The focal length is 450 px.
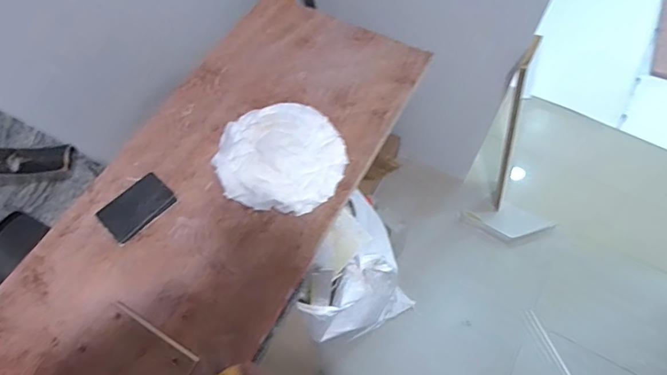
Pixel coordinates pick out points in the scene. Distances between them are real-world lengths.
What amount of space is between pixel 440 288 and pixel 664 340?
2.170 ft

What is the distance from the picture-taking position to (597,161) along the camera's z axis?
1928 millimetres

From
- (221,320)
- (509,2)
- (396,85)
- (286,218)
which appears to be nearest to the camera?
(221,320)

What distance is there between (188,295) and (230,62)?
38.9 cm

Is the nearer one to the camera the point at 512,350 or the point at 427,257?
the point at 512,350

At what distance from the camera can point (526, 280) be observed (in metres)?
1.470

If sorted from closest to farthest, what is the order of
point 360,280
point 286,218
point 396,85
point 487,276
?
point 286,218 < point 396,85 < point 360,280 < point 487,276

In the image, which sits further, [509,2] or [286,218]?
[509,2]

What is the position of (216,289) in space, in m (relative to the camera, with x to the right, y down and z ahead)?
(-0.146, 0.128, 0.568)

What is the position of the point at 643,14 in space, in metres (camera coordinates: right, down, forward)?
(1.330, -0.743, 1.949)

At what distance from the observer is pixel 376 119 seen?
690 millimetres

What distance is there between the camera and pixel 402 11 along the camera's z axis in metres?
1.349

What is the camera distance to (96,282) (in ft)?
1.892

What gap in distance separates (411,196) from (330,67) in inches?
37.55

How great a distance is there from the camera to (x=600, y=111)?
1.773 meters

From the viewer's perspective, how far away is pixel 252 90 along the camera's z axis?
0.724m

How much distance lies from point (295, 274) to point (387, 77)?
0.351m

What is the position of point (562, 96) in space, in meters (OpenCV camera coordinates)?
(0.911, -0.361, 1.809)

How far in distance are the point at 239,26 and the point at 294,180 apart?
342 millimetres

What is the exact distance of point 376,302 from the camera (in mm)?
954

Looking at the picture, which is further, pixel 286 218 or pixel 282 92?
pixel 282 92

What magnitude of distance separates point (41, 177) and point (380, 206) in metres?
0.933

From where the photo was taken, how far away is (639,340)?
137.7 centimetres
